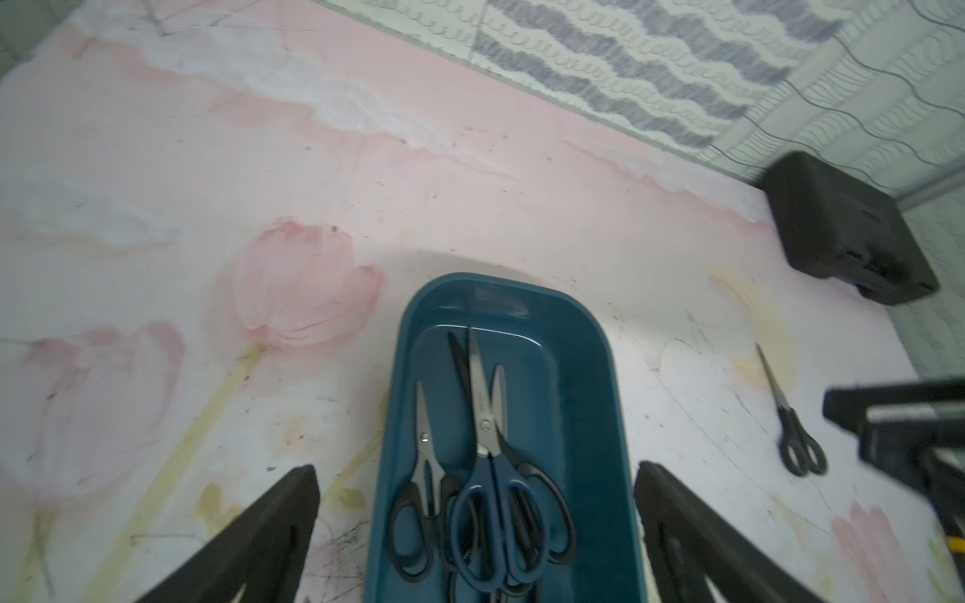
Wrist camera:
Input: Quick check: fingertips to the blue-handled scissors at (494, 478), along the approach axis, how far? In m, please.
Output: Close to 0.10 m.
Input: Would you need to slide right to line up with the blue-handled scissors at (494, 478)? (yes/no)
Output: Yes.
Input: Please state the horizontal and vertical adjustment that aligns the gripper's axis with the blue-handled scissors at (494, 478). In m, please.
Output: Go 0.01 m right and 0.13 m down.
